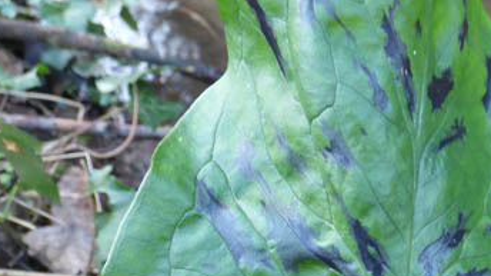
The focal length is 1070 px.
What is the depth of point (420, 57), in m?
0.166
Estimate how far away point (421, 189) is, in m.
0.169
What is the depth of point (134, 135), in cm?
33.5
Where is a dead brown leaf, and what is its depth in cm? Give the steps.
Pixel: (67, 228)
Edges: (57, 270), (82, 165)
Apparent size = √((82 − 57)² + (270 − 165)²) = 108 px
True size ≈ 2.9 cm
Distance = focal length × true size / apparent size = 1070 × 2.9 / 108 = 28.7 cm
